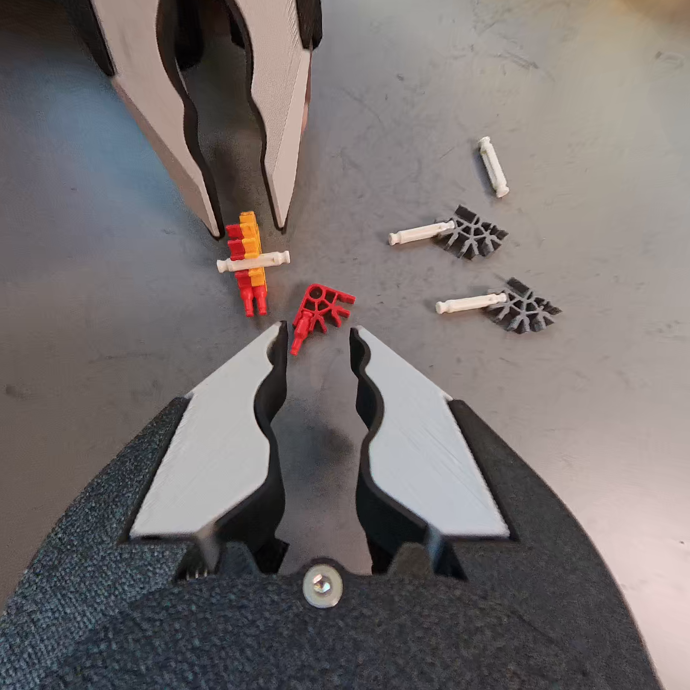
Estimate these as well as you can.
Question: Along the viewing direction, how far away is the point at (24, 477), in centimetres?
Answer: 14.0cm

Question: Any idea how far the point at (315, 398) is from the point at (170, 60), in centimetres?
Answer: 14.7cm

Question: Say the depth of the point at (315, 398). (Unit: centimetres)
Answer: 16.1cm

